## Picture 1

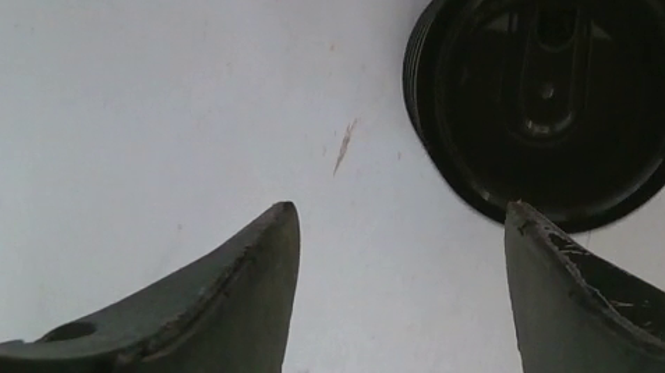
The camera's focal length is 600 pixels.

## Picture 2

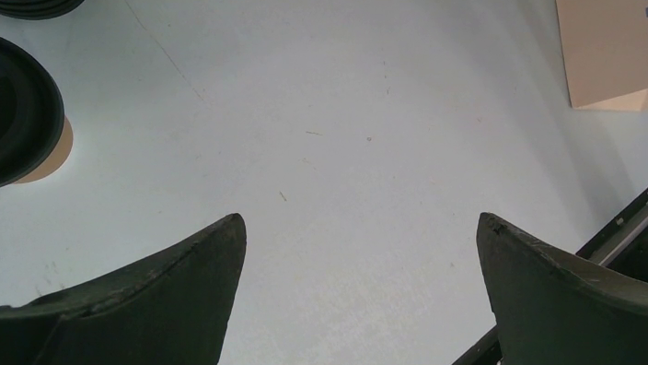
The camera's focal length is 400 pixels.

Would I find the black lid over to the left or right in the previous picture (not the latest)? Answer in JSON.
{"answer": "right"}

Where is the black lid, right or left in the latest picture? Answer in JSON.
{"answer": "left"}

